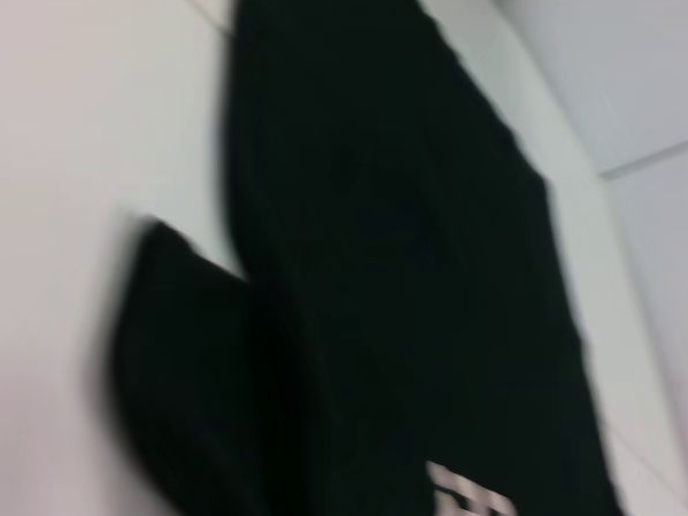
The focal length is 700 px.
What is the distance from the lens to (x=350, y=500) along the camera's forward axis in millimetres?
305

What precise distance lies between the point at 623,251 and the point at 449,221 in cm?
69.4

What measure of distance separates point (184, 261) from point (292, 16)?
0.699 feet

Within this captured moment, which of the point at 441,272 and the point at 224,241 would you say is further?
the point at 441,272

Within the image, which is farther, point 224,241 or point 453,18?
point 453,18

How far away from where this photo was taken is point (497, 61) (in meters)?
0.895

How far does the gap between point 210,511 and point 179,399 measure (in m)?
0.040

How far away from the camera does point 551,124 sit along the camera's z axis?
3.411ft

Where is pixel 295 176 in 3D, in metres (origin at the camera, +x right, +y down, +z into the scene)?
(-0.025, -0.042, 0.362)

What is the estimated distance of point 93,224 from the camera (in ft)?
0.796

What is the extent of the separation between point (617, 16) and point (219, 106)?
2.706 ft

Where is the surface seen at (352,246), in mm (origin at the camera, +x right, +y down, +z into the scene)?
(4, -6, 389)

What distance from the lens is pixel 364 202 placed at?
0.421 meters

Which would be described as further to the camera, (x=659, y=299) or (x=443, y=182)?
(x=659, y=299)

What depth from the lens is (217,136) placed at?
1.062 feet

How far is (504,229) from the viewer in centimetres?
64.3

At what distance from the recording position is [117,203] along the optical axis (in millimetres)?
256
